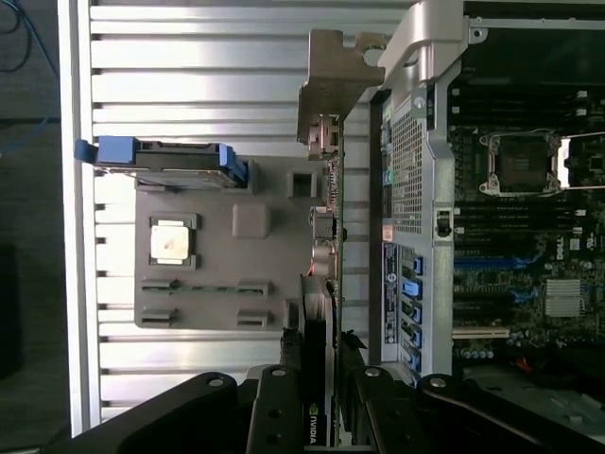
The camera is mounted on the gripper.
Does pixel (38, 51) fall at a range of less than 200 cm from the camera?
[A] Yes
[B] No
A
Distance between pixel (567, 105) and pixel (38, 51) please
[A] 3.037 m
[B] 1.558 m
B
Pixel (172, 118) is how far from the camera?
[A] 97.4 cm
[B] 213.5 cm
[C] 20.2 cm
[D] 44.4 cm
D
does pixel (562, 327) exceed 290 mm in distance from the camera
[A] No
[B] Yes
B
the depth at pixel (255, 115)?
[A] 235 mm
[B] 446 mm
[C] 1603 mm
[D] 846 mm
B
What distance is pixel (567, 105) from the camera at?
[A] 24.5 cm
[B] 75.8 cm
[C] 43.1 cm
C
